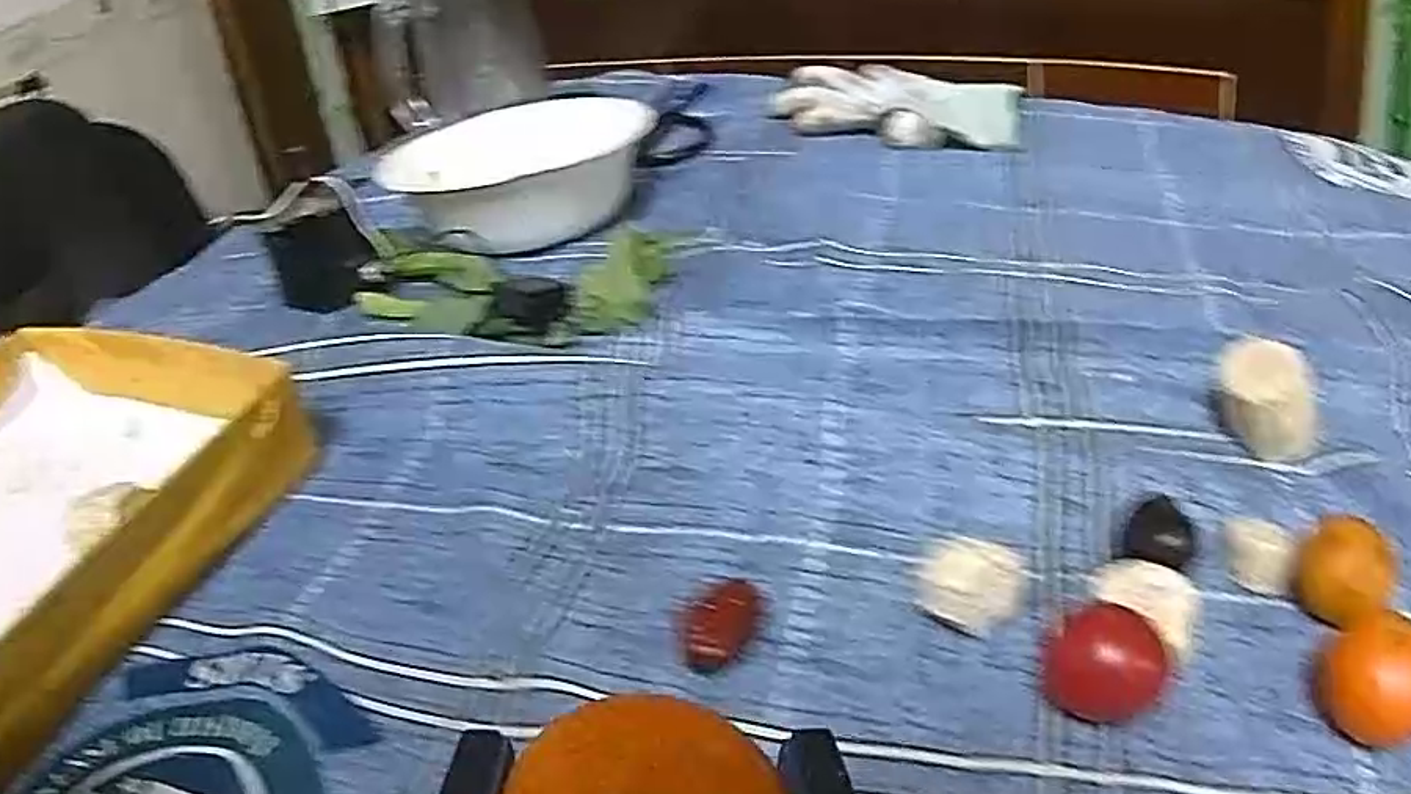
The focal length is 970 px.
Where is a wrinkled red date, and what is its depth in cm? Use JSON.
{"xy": [715, 625], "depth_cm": 25.1}
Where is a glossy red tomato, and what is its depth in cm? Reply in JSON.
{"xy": [1107, 669], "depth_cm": 20.3}
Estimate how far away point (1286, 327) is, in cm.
33.2
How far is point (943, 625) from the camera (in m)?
0.25
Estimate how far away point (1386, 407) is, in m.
0.28
